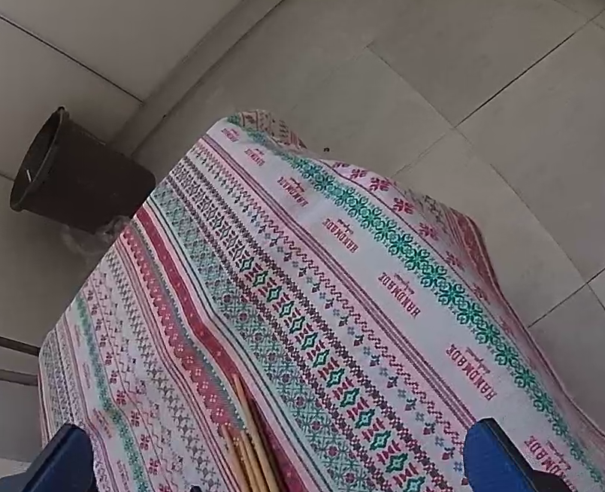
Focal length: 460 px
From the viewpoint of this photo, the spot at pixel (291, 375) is 0.32 m away.
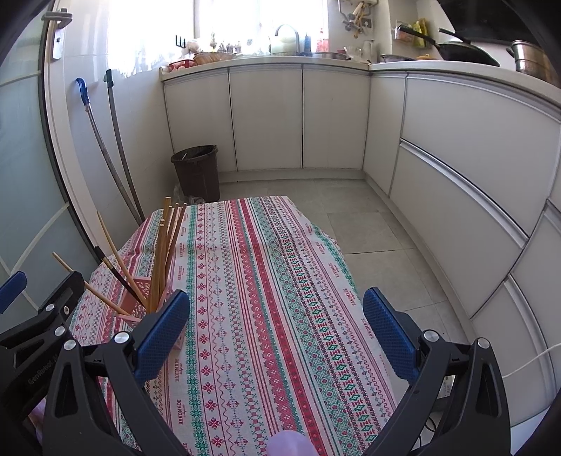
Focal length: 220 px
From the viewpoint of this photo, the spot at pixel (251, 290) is 0.39 m away.
